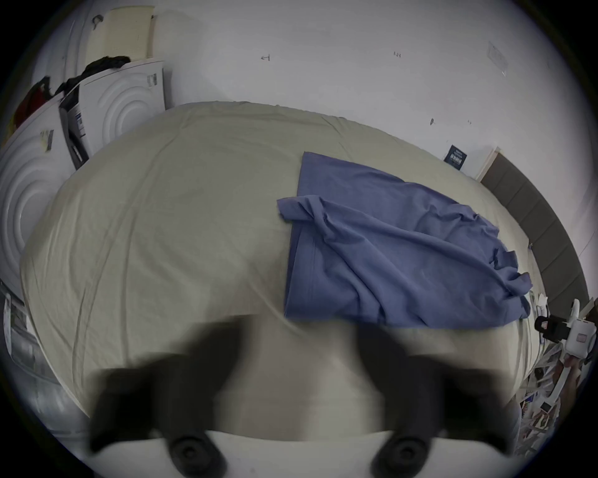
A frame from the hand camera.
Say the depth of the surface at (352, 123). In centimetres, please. 68.4 cm.
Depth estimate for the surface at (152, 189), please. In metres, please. 0.220 m.
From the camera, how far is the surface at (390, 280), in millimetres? 163 mm.
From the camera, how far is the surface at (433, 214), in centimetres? 28.3 cm.
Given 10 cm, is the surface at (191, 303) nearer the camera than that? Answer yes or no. No.
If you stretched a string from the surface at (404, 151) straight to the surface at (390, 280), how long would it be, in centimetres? 66.0 cm.
